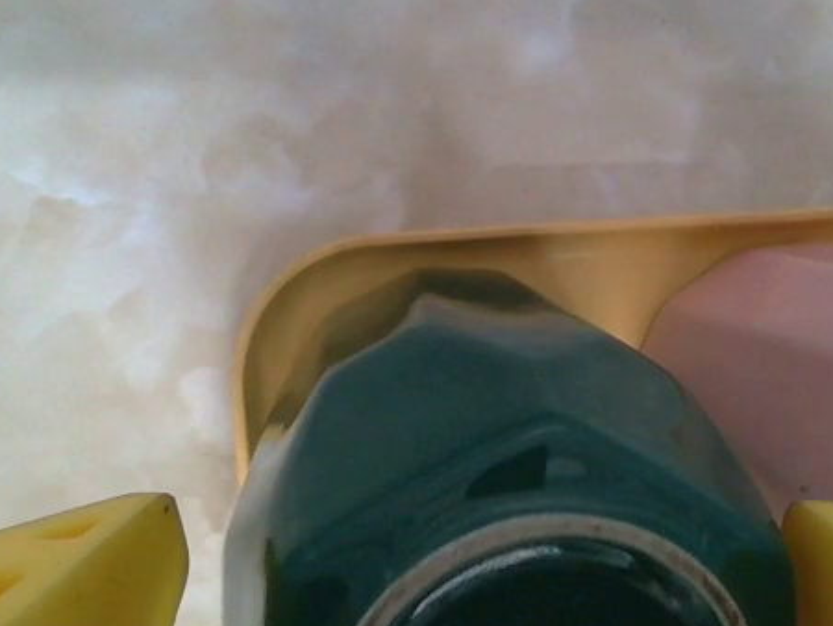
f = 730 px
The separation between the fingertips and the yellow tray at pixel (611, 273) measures 4 in.
